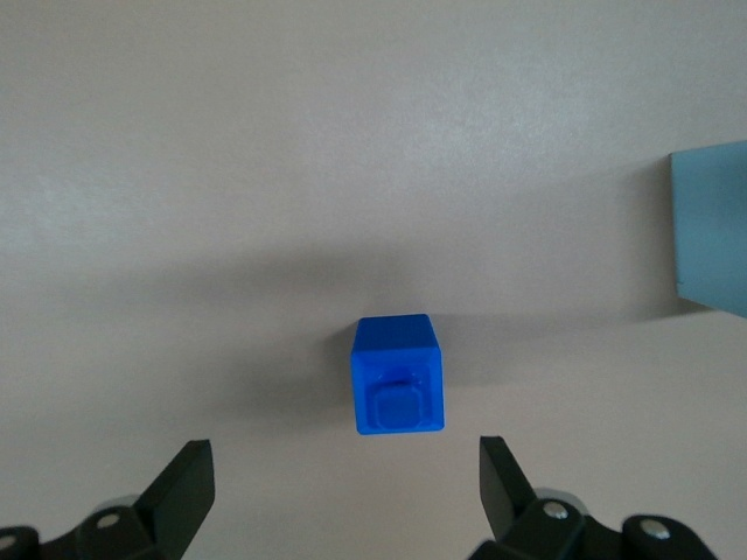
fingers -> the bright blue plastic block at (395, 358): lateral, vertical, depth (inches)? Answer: 0.7 in to the right, then 0.2 in up, then 2.7 in forward
